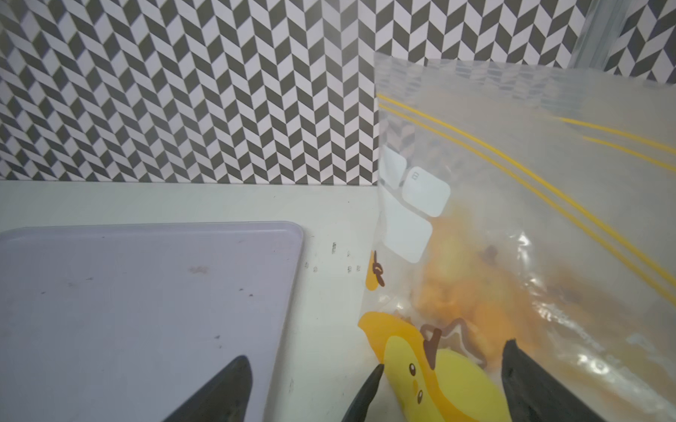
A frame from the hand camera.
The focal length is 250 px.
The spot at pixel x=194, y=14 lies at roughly 37.3 cm from the camera.
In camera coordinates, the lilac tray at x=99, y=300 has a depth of 26.4 cm.
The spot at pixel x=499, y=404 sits 6.4 cm from the camera.
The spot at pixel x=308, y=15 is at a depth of 36.3 cm.
